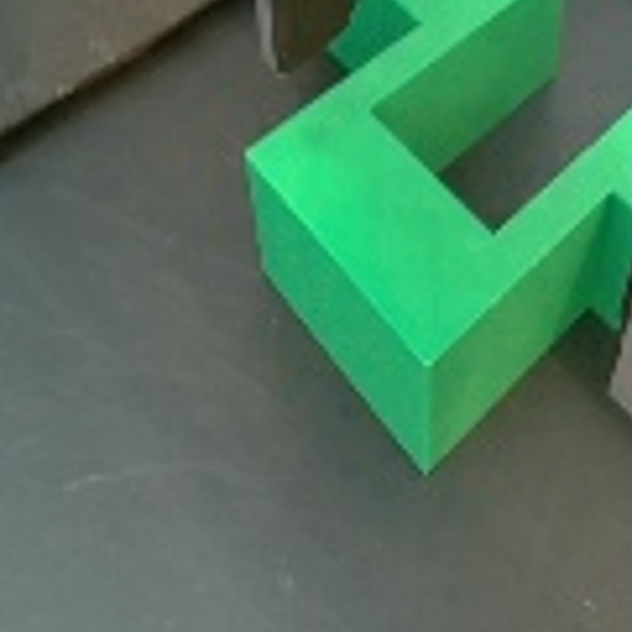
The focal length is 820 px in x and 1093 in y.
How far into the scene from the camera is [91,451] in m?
0.187

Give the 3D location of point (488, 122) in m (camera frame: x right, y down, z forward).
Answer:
(0.048, -0.040, 0.226)

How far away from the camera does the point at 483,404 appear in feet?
0.586

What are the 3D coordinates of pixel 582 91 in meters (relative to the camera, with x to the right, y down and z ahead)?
(0.078, -0.050, 0.234)

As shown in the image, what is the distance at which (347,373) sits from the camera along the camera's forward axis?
19.0 cm

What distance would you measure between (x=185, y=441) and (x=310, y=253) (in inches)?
1.68

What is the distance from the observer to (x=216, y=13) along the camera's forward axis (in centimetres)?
26.5

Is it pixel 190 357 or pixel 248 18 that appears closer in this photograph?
pixel 190 357

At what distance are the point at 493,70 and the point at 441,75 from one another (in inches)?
0.86

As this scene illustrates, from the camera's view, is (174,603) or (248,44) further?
(248,44)

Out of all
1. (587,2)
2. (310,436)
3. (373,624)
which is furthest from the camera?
(587,2)

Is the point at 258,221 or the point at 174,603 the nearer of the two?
the point at 174,603

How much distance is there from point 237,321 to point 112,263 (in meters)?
0.037

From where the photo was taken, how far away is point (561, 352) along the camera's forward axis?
0.189 m

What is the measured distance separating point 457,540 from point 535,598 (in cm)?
1.8

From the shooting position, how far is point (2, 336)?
206 millimetres

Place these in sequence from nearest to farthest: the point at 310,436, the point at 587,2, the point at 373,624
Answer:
1. the point at 373,624
2. the point at 310,436
3. the point at 587,2

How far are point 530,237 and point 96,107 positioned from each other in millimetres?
137

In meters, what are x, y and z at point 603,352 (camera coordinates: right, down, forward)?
(0.068, 0.006, 0.188)

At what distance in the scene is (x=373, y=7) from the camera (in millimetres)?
222

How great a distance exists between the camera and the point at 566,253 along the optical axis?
6.76 inches

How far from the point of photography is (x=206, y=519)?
0.177 meters
